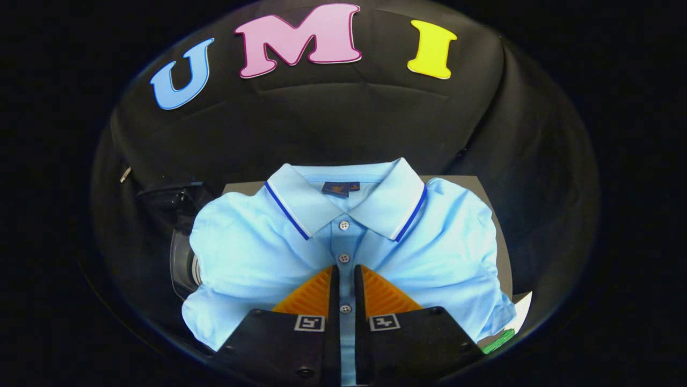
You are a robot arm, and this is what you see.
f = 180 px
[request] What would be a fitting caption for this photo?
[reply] A robot gripper reaches toward a polo shirt laid out below colourful letters on a black backdrop.
[request] which of the point at (443, 196) and the point at (221, 102) does the camera see from farther away
[reply] The point at (221, 102)
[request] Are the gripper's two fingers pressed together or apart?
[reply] Slightly apart
[request] Compute the depth of the light blue polo shirt at pixel (440, 252) in camera coordinates. No need to be exact.
[reply] Around 0.14 meters
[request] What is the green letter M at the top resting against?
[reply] The letter M is pink, not green, and it is against a black backdrop.
